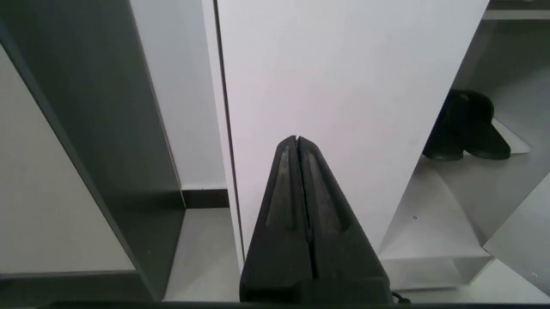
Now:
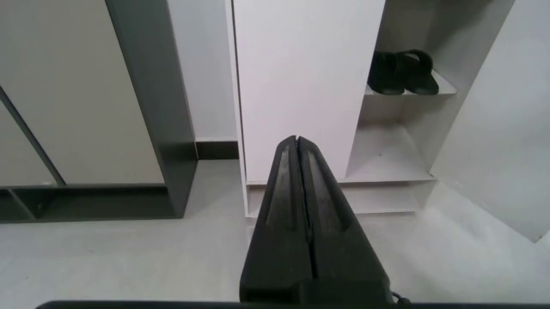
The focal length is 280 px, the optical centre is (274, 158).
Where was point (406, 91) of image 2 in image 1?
[464, 153]
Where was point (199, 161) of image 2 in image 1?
[187, 210]
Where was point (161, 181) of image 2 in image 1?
[131, 268]
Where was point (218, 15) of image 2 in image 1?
[206, 41]
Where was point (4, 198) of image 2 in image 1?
out of view
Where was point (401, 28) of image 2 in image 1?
hidden
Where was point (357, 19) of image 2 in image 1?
[419, 72]
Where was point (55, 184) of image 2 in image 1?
out of view
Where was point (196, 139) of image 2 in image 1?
[182, 187]
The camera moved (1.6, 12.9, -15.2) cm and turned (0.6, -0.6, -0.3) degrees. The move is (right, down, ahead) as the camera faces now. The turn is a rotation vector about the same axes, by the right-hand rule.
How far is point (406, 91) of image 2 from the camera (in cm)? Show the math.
Match in image 1: (464, 153)
Lens distortion: small
Without the rotation = (464, 153) rotated by (-0.6, 0.6, 0.3) degrees = (468, 157)
Shift in y = 157 − 91 = 66 px
Pixels from centre = 157 − 158 = -1 px
Depth = (focal length × move down − pixels from centre × move ahead) ÷ shift = (280 × 12.9 − (-1) × (-15.2)) ÷ 66 = (3612 − 15.2) ÷ 66 = 3596.8 ÷ 66 = 54.5 cm
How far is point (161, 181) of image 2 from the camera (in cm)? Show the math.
Match in image 1: (131, 268)
Lens distortion: small
Without the rotation = (131, 268) rotated by (-0.6, 0.6, 0.3) degrees = (134, 270)
Shift in y = 270 − 181 = 89 px
Pixels from centre = 270 − 158 = 112 px
Depth = (focal length × move down − pixels from centre × move ahead) ÷ shift = (280 × 12.9 − 112 × (-15.2)) ÷ 89 = (3612 − (-1702.4)) ÷ 89 = 5314.4 ÷ 89 = 59.7 cm
